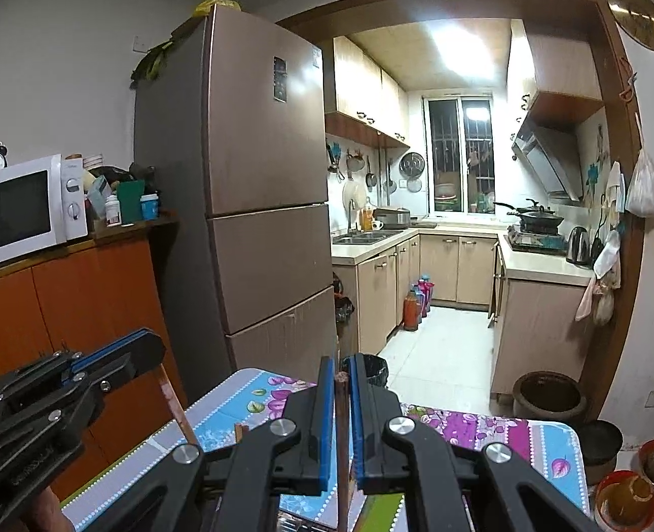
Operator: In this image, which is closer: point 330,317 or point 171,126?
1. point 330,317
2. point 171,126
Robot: 2
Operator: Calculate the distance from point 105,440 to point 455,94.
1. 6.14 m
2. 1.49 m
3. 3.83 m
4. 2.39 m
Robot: 3
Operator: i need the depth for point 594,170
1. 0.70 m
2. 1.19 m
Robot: 2
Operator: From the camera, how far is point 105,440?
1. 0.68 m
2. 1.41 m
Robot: 1
